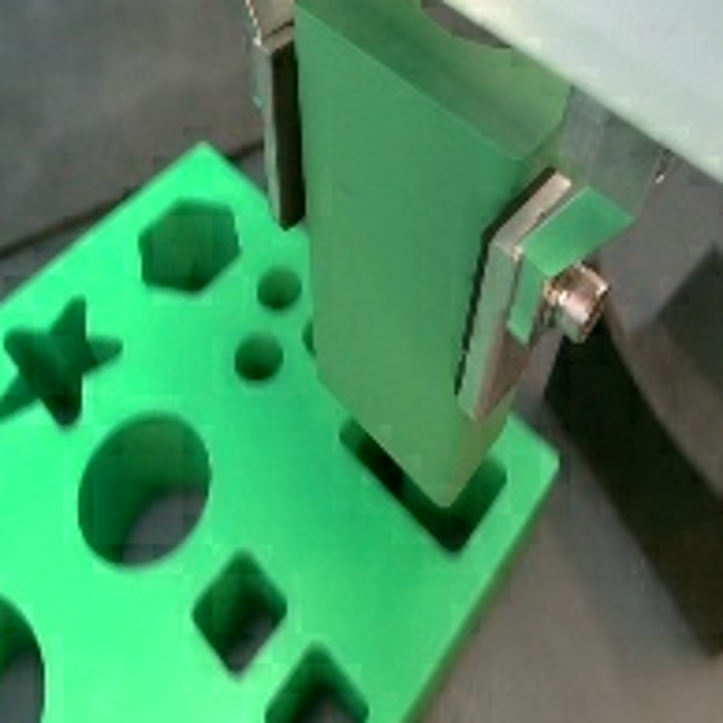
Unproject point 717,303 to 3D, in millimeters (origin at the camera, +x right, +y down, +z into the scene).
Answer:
(186, -22, 307)

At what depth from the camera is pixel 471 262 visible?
0.13m

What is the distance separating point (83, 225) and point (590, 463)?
317 millimetres

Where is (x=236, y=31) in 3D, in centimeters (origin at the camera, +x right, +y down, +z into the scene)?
(-8.1, -16.0, 38.3)

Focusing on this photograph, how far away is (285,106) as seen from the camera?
0.473ft

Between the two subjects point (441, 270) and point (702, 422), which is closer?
point (441, 270)

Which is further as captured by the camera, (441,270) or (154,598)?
(154,598)

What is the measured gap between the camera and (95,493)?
23.9cm

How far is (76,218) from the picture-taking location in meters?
0.36

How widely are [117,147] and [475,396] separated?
0.31 metres

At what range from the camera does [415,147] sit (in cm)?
12.4

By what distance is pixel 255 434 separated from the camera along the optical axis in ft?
0.79

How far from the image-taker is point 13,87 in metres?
0.34

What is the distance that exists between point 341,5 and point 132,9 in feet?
0.95

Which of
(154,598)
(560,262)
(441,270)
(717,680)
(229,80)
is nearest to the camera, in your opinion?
(560,262)

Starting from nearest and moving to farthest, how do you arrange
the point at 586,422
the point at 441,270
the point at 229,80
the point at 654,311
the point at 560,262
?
the point at 560,262 < the point at 441,270 < the point at 586,422 < the point at 654,311 < the point at 229,80

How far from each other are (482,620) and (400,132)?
18.4 cm

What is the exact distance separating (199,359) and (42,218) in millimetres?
172

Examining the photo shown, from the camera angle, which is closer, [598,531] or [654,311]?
[598,531]

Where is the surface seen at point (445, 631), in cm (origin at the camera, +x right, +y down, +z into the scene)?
(3.0, 7.2, 20.3)

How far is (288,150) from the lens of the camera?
151 millimetres

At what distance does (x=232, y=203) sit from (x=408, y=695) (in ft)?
0.66

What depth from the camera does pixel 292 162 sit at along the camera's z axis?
154 millimetres
